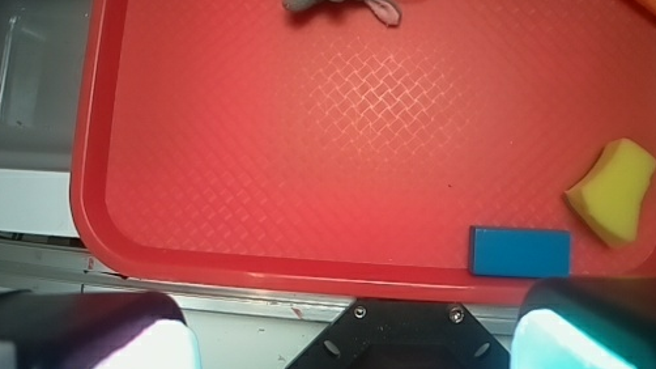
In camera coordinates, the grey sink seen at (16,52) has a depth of 34.6 centimeters.
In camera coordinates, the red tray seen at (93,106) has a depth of 31.1 centimeters.
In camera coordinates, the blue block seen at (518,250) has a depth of 28.6 centimeters.
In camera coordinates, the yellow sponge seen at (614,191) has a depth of 27.4 centimeters.
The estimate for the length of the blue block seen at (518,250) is 6.8 centimeters.
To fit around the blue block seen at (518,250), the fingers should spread 3.2 centimeters.
